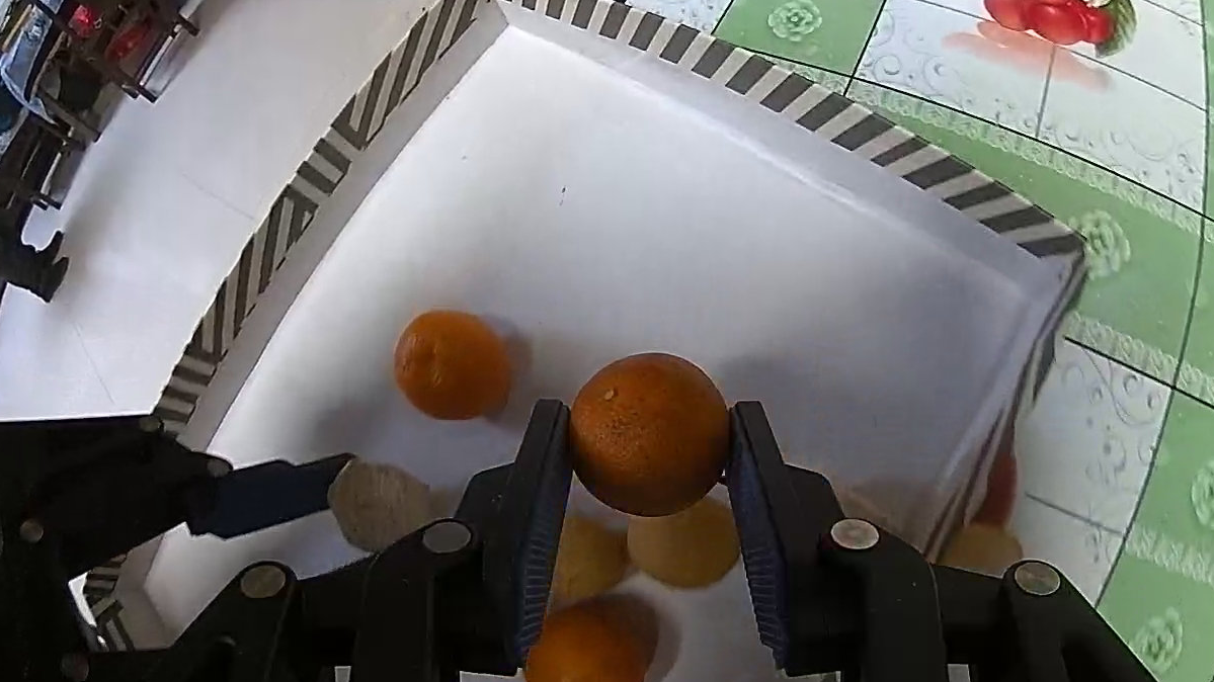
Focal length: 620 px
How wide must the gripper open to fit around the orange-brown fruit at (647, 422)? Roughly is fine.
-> 0.03 meters
